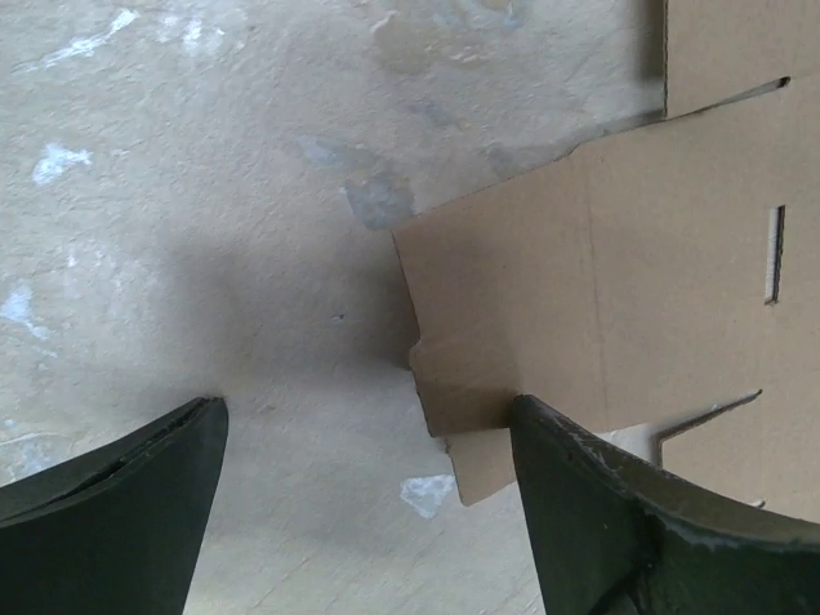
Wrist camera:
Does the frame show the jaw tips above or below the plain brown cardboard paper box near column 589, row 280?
below

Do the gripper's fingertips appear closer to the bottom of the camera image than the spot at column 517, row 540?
no

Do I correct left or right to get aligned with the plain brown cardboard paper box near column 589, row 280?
right

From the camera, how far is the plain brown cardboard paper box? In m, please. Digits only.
0.149

